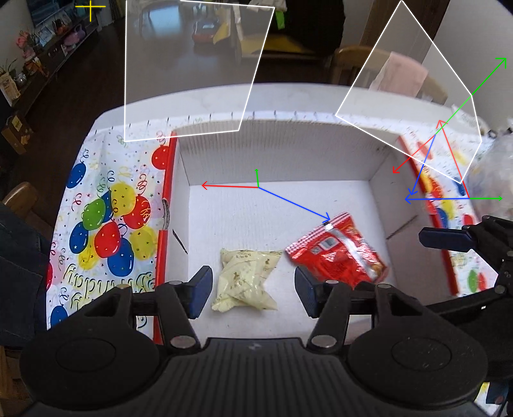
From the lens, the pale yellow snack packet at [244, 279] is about 23.3 cm away.
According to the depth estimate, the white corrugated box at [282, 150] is 28.3 cm from the camera.
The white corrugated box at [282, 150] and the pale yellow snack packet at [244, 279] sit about 15.6 cm from each other.
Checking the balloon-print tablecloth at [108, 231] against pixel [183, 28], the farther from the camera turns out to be pixel [183, 28].
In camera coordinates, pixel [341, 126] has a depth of 25.3 cm.
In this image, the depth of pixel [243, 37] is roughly 142.8 cm.
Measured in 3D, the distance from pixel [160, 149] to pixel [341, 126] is 27.2 cm.
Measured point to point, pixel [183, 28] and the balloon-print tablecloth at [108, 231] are 305.8 cm apart.
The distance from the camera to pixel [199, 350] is 5.9 cm.
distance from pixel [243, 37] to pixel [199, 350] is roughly 192.5 cm
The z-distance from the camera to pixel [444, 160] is 39.5 cm.
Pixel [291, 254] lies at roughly 28.1 cm from the camera.
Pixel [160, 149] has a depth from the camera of 35.5 cm.
